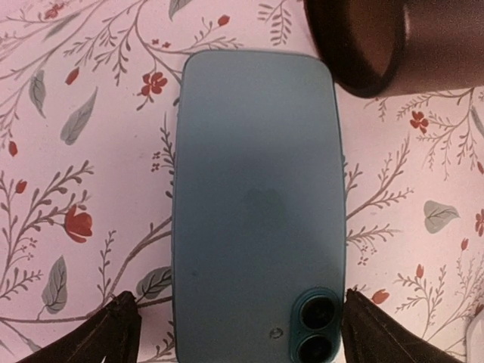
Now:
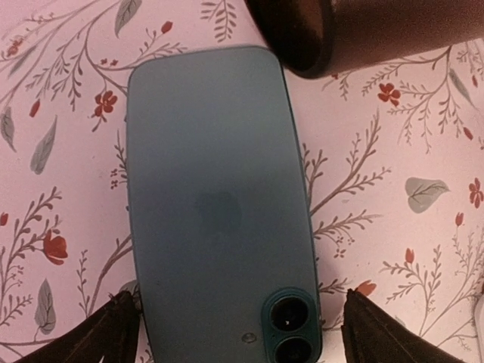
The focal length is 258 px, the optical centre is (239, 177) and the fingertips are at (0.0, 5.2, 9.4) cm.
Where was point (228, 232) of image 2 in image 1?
[270, 229]
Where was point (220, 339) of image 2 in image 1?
[247, 332]
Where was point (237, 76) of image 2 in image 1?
[291, 82]
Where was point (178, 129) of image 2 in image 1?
[230, 123]
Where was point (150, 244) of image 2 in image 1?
[191, 231]
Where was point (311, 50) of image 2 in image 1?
[363, 70]
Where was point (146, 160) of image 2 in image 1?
[197, 147]
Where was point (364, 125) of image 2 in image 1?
[395, 147]
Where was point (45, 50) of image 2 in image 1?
[90, 19]
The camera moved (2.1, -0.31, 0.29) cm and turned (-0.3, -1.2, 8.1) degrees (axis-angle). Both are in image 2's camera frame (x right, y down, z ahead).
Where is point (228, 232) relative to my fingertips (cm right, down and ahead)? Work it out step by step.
Same point in image 1: (270, 229)
Lens distortion: small
With the camera's turn undone = (270, 229) rotated by (0.3, 1.2, -8.1) degrees = (282, 222)
Parallax in x = 282 - 228 = 54 px
Pixels from centre = 282 - 239 = 43 px
Depth = (focal length * move right - pixels from centre * move ahead) / parallax = (258 * 2.1 - 43 * 0.29) / 54 = (541.8 - 12.47) / 54 = 529.33 / 54 = 9.8 cm
Right of the camera = (x - centre x) * depth / focal length = (228 - 239) * 9.8 / 258 = -0.4 cm
Down from the camera = (y - centre y) * depth / focal length = (232 - 177) * 9.8 / 258 = 2.1 cm
From the fingertips = (right, down, depth) - fingertips = (-0.4, 2.1, 9.8) - (0.0, 5.2, 9.4) = (-0.4, -3.1, 0.4) cm
Is that point where the fingertips would close? no
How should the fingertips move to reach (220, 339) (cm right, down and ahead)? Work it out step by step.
Same point in image 1: (247, 332)
Lens distortion: too large to triangulate
Depth ≈ 9.1 cm
Right of the camera ≈ -0.8 cm
Down from the camera ≈ 6.6 cm
From the fingertips = (right, down, depth) - fingertips = (-0.8, 6.6, 9.1) - (0.0, 5.2, 9.4) = (-0.8, 1.4, -0.3) cm
Is that point where the fingertips would close? maybe
